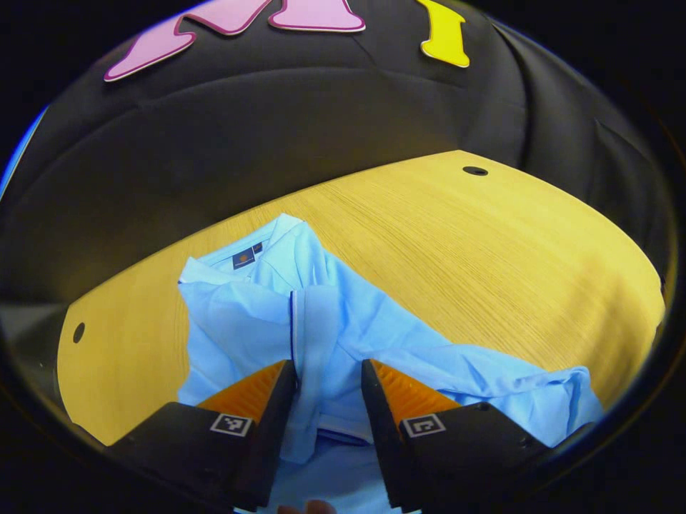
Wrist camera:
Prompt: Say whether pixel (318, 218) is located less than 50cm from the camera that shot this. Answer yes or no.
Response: Yes

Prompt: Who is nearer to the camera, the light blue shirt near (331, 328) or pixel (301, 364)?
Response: The nearer one is pixel (301, 364).

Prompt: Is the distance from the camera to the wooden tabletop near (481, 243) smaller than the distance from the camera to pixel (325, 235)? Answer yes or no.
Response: Yes

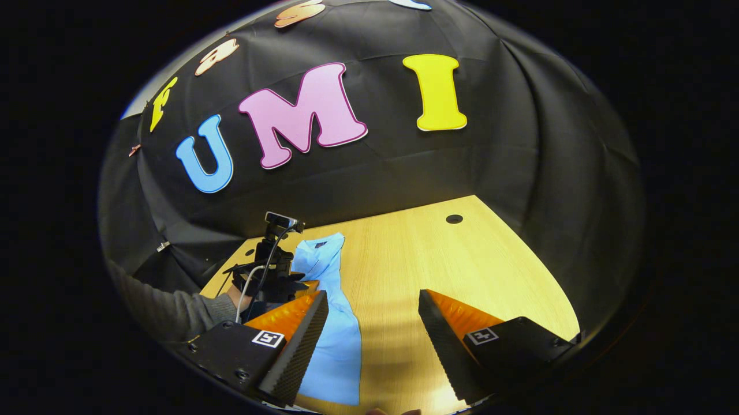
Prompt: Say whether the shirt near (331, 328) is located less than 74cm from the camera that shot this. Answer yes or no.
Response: Yes

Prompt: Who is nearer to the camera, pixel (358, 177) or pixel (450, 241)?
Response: The nearer one is pixel (450, 241).

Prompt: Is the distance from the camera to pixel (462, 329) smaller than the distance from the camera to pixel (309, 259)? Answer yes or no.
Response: Yes

